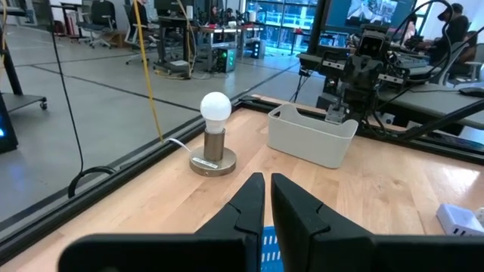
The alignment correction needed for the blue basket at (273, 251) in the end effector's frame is 27 mm right and 188 mm down.
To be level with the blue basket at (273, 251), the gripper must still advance 147 mm.
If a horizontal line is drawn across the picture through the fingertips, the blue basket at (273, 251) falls below it.
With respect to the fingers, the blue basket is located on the right.
